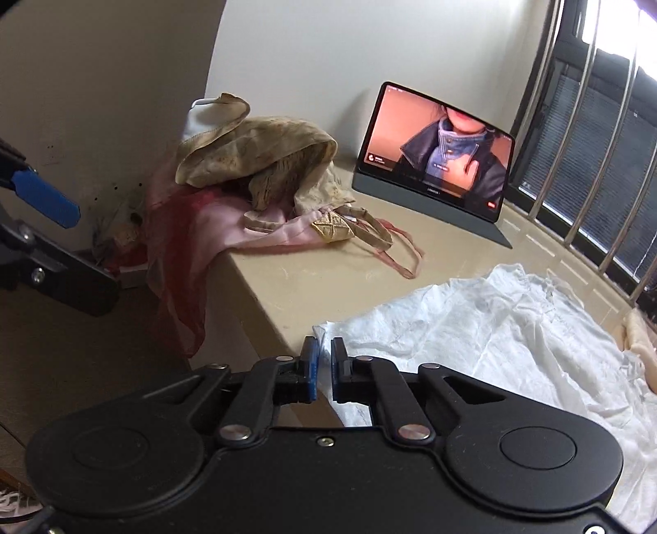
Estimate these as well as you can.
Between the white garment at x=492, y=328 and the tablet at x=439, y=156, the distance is 377 millimeters.
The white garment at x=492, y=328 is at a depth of 222 millimeters.
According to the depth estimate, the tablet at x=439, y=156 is 495 millimeters from the camera.
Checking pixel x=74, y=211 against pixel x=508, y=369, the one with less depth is pixel x=74, y=211.
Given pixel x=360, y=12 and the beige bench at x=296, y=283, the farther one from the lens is pixel x=360, y=12.
